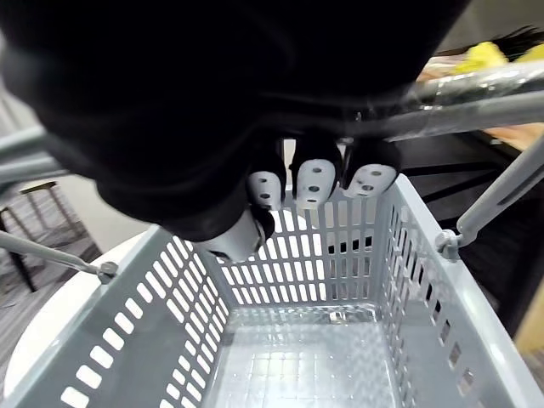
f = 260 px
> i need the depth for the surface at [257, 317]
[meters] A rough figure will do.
about 0.36 m
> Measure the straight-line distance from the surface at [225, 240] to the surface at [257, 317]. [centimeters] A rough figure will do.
about 31 cm
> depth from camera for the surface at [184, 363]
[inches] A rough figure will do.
about 11 in
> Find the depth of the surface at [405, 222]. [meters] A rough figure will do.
about 0.20 m
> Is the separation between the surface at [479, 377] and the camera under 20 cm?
yep
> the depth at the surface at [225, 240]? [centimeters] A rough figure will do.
about 9 cm
